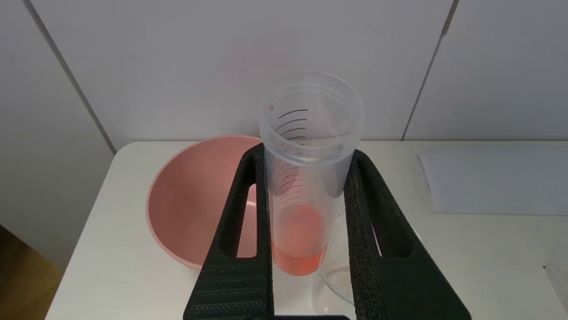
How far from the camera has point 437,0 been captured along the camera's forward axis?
0.314 meters

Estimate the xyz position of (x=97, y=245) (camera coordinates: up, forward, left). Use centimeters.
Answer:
(-9.4, 35.4, 20.4)

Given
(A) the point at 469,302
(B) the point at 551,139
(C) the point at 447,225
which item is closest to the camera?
(A) the point at 469,302

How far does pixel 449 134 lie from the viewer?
17.64 inches

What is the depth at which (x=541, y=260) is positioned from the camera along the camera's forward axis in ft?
1.122

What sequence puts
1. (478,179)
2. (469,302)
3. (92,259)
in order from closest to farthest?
(469,302), (92,259), (478,179)

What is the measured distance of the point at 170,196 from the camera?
335 millimetres

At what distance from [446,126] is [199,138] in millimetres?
326

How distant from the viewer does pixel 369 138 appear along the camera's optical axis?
45.3 centimetres

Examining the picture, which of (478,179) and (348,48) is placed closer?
(348,48)

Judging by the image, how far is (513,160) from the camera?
0.424 m

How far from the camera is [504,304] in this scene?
315 mm

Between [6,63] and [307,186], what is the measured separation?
40.7 cm

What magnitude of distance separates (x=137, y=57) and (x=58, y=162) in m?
0.266

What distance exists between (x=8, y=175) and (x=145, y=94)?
1.154 ft

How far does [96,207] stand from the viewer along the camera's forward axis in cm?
38.5

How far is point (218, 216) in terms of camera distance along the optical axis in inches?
14.45

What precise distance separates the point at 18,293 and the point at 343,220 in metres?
1.195

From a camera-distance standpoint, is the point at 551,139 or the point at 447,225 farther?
the point at 551,139

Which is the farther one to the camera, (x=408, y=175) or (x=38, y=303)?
(x=38, y=303)

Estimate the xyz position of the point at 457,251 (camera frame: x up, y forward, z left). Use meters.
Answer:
(-0.097, 0.350, -0.183)

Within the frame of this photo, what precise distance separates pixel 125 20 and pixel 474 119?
0.419 m

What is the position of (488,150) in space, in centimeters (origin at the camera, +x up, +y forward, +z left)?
(1.2, 43.4, -26.5)
